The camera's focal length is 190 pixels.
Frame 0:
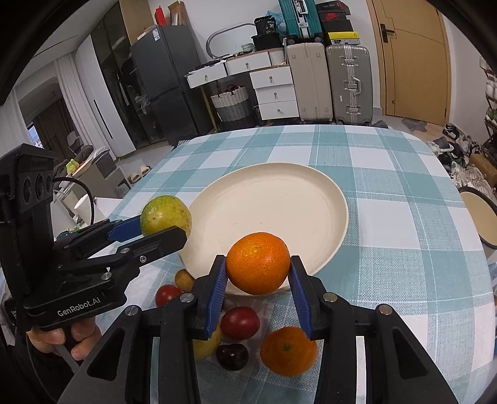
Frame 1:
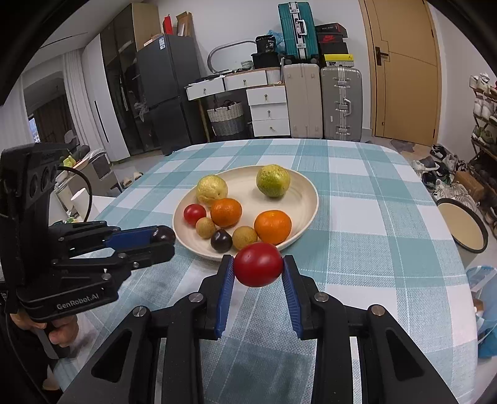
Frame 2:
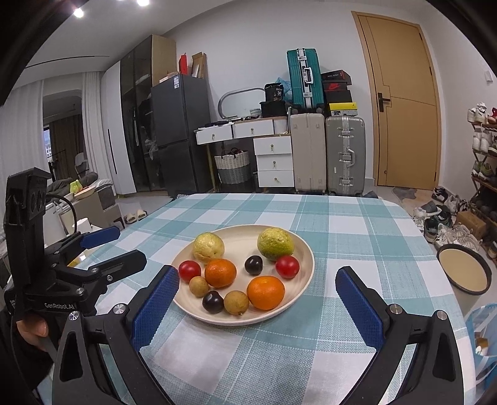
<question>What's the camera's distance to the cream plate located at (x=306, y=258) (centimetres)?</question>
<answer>~25 cm</answer>
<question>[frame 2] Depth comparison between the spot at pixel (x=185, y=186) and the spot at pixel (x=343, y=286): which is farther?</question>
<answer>the spot at pixel (x=185, y=186)</answer>
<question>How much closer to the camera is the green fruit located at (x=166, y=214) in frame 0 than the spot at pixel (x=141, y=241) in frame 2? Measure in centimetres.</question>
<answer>24 cm</answer>
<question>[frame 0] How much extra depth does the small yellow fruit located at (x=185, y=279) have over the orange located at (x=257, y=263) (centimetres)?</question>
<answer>~7 cm</answer>
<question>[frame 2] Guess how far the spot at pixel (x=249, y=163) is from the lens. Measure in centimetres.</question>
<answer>~229 cm</answer>
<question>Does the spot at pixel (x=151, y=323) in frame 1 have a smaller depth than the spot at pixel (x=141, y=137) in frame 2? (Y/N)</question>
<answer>Y</answer>
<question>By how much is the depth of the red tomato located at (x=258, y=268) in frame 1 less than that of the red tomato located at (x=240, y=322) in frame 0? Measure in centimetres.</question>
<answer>2 cm</answer>
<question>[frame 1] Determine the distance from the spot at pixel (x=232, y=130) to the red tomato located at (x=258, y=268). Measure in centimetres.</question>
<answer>~216 cm</answer>
